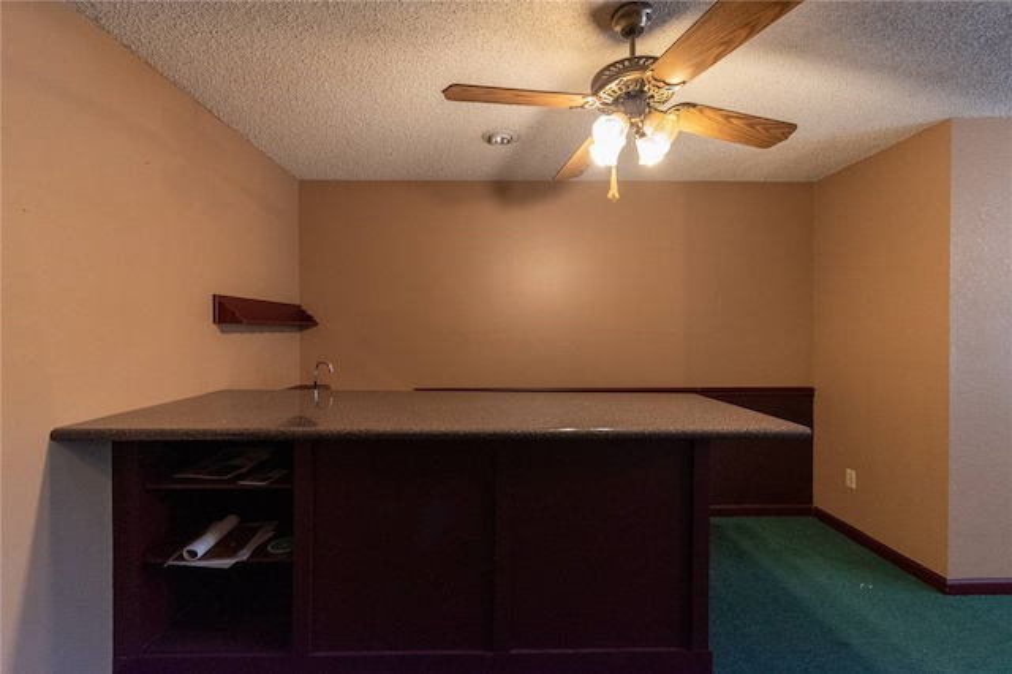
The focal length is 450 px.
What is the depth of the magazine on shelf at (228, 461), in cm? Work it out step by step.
Opposite edges: (180, 479), (270, 447)
Physical span: about 37.3 cm
Span in pixels = sqrt((270 - 180)^2 + (479 - 447)^2) = 96 px
Depth = focal length * physical span / span in pixels = 450 * 37.3 / 96 = 174.8 cm
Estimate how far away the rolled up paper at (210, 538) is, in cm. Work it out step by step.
Opposite edges: (184, 560), (237, 515)
Physical span: about 25.6 cm
Span in pixels = sqrt((237 - 184)^2 + (560 - 515)^2) = 70 px
Depth = focal length * physical span / span in pixels = 450 * 25.6 / 70 = 164.6 cm
